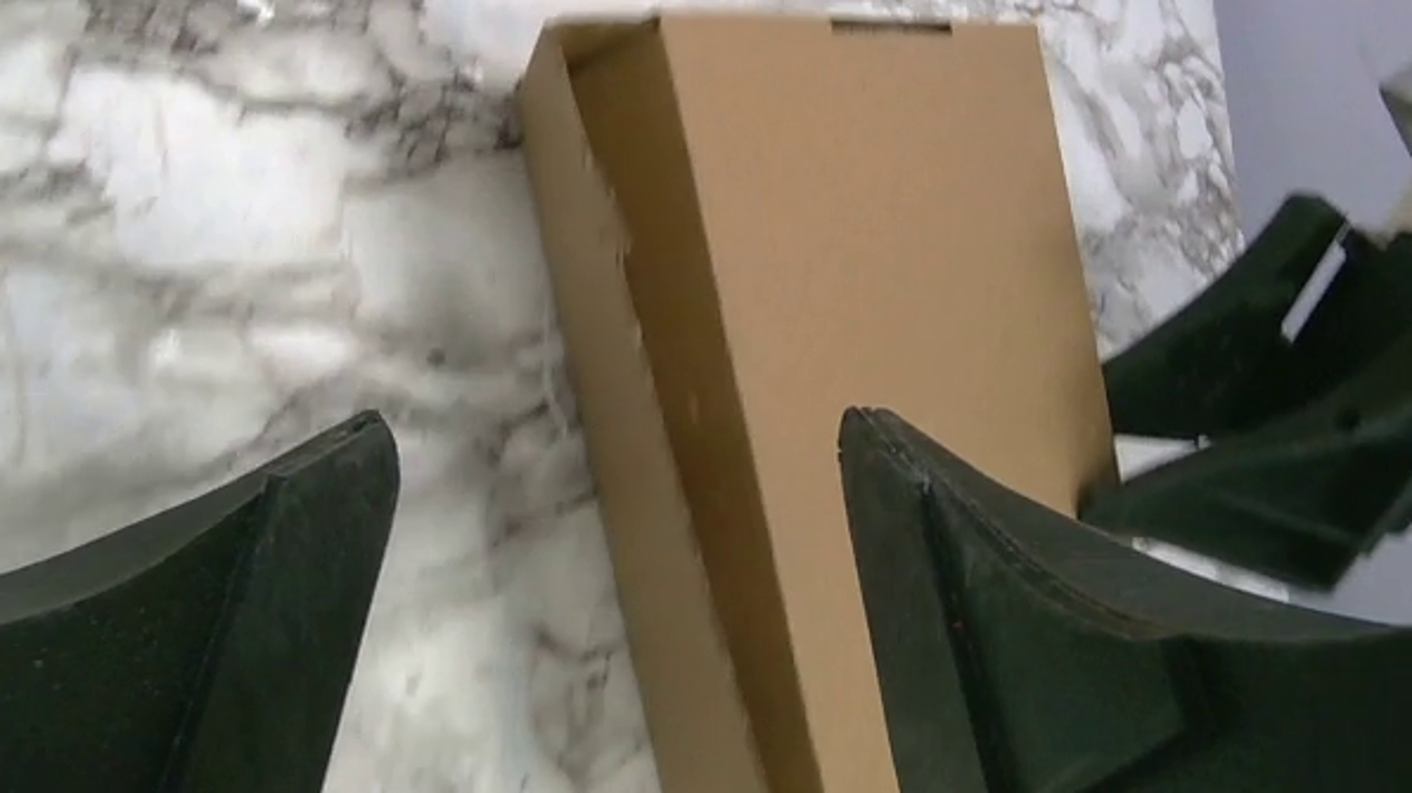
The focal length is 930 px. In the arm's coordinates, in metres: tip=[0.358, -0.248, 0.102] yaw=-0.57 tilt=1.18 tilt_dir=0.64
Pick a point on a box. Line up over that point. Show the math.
Box: pixel (804, 216)
Spot straight below the gripper: (383, 443)
Gap right in the image ≈ 0.077 m
Gap up in the image ≈ 0.054 m
Image right, in the arm's axes = (cos(yaw), sin(yaw)) = (cos(-0.57), sin(-0.57)) = (0.842, -0.540)
Image up, in the arm's axes = (-sin(yaw), cos(yaw)) = (0.540, 0.842)
Move = gap right × image right + gap up × image up = 0.077 × (0.842, -0.540) + 0.054 × (0.540, 0.842) = (0.094, 0.004) m
Goal = tip + move = (0.358, -0.248) + (0.094, 0.004) = (0.452, -0.244) m
Length of the move = √(0.094² + 0.004²) = 0.094 m
Lined up already (within 0.02 m)? 0.094 ≥ 0.02, so no
